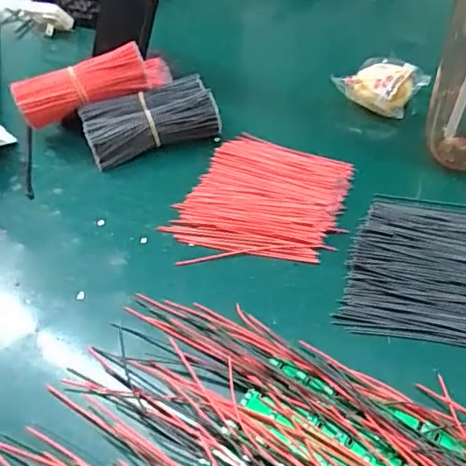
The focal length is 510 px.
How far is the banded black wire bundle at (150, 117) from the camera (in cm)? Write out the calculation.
Opposite edges: (85, 139), (215, 101)
Physical size ≈ 12.8 cm
Apparent size = √((215 - 85)² + (139 - 101)²) = 135 px
Distance from the camera = focal length · physical size / apparent size = 510 · 12.8 / 135 = 48.4 cm
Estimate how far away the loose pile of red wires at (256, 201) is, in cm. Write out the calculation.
Opposite edges: (159, 230), (341, 229)
Physical size ≈ 15.4 cm
Apparent size = √((341 - 159)² + (230 - 229)²) = 182 px
Distance from the camera = focal length · physical size / apparent size = 510 · 15.4 / 182 = 43.2 cm
